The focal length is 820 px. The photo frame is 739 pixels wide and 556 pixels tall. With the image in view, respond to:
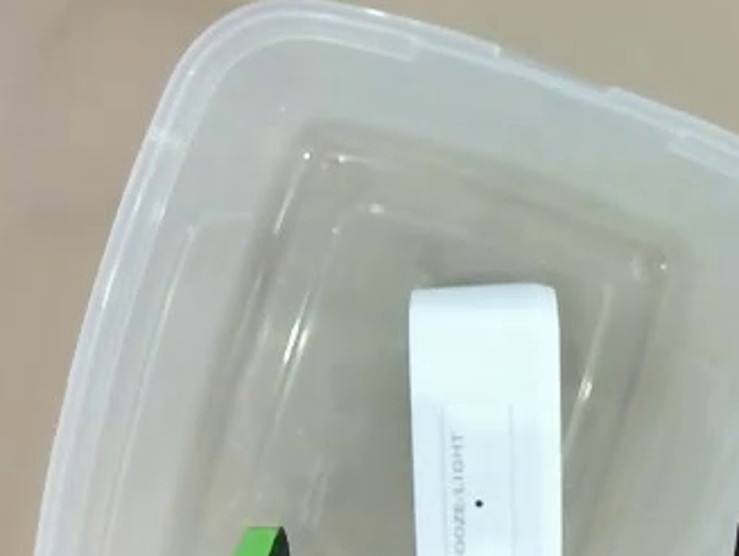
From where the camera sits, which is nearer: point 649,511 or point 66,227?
point 649,511

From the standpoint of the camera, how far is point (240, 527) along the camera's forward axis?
0.34m

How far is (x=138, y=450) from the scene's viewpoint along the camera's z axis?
0.28 metres

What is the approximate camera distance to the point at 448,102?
243mm

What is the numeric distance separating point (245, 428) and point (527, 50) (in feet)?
0.63

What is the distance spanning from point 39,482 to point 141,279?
161mm

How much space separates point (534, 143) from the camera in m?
0.25

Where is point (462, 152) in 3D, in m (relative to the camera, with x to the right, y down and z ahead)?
(0.035, -0.048, 0.314)

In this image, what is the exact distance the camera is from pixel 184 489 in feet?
1.09

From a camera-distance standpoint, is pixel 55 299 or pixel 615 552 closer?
pixel 615 552

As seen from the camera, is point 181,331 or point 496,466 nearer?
point 496,466

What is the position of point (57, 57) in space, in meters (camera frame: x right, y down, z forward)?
(-0.139, -0.096, 0.336)

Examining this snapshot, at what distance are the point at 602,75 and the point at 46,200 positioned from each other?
0.24m

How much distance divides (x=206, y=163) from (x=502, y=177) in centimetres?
12.1

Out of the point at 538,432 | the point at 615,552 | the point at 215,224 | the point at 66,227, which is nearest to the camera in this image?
the point at 538,432

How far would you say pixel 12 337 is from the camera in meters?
0.34

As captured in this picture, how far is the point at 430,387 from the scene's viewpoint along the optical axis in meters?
0.25

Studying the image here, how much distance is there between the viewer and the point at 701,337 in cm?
29.2

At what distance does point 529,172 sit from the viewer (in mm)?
310

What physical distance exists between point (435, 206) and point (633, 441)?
0.12m

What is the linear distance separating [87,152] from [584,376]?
0.23 metres

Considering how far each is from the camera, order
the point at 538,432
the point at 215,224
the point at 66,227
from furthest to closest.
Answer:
the point at 66,227 > the point at 215,224 > the point at 538,432

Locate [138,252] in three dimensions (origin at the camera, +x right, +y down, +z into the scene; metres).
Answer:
(-0.067, -0.008, 0.232)
